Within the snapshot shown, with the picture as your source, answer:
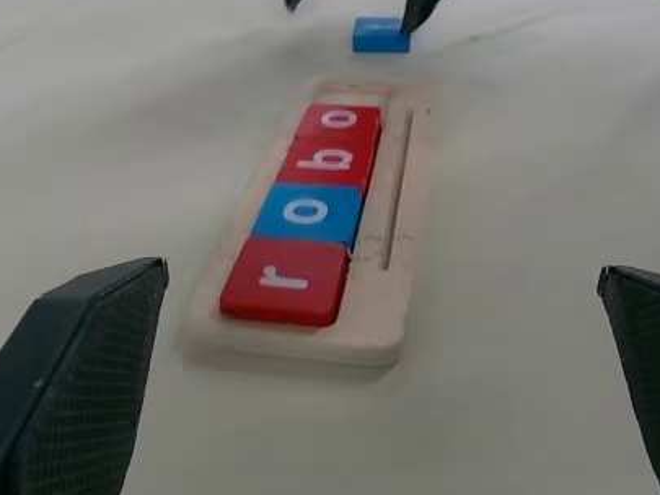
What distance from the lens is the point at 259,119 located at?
0.284 meters

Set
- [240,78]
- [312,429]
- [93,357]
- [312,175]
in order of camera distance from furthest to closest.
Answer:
[240,78], [312,175], [312,429], [93,357]

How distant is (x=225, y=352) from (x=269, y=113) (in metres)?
0.140

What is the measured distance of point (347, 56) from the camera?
332mm

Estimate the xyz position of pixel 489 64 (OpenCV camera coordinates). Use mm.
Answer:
(80, -91, 318)

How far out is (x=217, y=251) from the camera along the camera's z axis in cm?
20.5

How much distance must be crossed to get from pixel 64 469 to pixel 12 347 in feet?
0.047

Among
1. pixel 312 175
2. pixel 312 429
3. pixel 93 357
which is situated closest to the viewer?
pixel 93 357

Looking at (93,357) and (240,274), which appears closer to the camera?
(93,357)

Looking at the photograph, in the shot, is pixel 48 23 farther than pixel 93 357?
Yes

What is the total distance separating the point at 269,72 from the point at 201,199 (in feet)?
0.360

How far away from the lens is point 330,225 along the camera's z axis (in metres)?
0.193

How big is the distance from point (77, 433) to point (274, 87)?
0.853 ft

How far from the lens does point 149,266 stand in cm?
9.5

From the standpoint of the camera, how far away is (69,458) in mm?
66

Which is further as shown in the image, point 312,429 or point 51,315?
point 312,429

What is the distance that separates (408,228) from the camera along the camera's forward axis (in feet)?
0.661

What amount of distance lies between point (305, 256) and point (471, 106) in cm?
14.2

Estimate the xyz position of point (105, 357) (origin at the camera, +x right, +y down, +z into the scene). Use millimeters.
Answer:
(-26, 13, 75)

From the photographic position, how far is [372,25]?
0.339 metres

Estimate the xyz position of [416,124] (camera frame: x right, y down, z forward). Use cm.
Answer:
(3.5, -5.0, 26.1)

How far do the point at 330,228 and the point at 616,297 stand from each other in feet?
0.339

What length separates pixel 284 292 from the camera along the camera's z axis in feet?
0.554
